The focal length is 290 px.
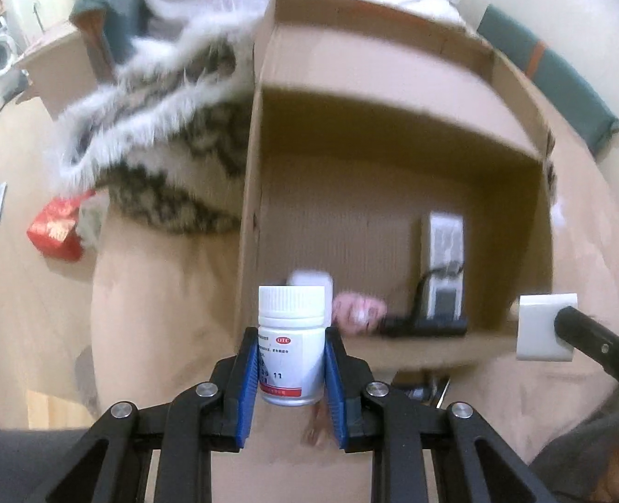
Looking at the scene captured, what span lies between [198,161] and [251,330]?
0.180 metres

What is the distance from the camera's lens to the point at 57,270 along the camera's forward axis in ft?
2.121

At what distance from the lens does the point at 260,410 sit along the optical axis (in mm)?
213

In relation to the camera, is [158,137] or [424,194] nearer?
[158,137]

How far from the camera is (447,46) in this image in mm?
262

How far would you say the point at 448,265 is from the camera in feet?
0.867

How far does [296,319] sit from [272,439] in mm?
172

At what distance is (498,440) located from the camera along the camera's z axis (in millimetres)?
50

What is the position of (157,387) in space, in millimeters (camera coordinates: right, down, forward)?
(-133, 120, 206)

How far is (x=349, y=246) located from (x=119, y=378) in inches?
10.02

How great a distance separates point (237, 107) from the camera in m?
0.230

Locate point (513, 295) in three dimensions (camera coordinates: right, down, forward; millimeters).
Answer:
(224, 46, 252)

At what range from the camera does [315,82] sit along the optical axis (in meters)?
0.179

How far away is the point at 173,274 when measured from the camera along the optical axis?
25.4 cm

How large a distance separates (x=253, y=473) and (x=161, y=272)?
8.11 inches

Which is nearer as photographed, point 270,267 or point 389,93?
point 389,93

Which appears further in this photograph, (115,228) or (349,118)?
(115,228)

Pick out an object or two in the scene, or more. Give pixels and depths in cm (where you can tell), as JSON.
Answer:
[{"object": "charger", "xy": [545, 332]}, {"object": "furry patterned garment", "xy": [165, 144], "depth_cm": 22.1}, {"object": "white pill bottle", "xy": [292, 346], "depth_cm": 9.7}, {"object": "red packet", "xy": [56, 230], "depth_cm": 60.2}, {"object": "open cardboard box", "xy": [248, 205], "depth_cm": 16.6}]
